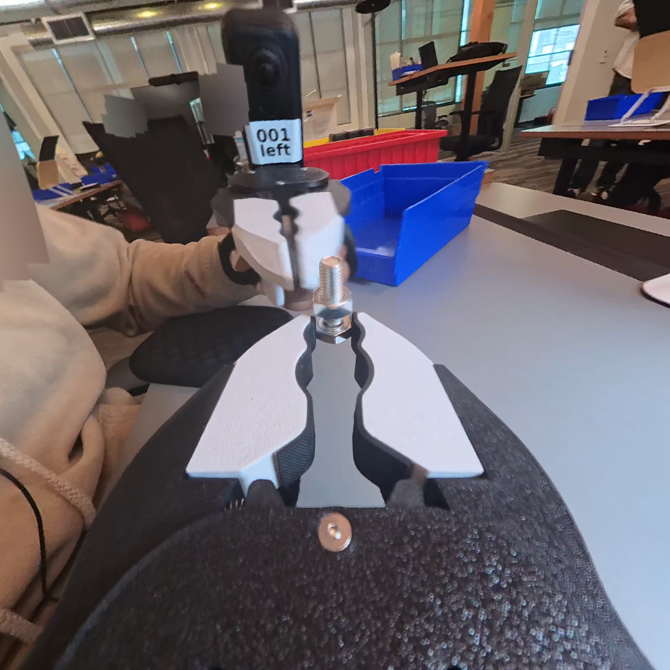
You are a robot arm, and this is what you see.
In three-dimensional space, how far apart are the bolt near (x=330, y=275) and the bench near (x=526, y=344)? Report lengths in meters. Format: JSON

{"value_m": 0.244}

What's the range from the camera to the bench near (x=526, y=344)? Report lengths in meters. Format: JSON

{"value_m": 0.268}

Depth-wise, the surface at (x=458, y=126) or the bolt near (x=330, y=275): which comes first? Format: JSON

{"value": "bolt near (x=330, y=275)"}

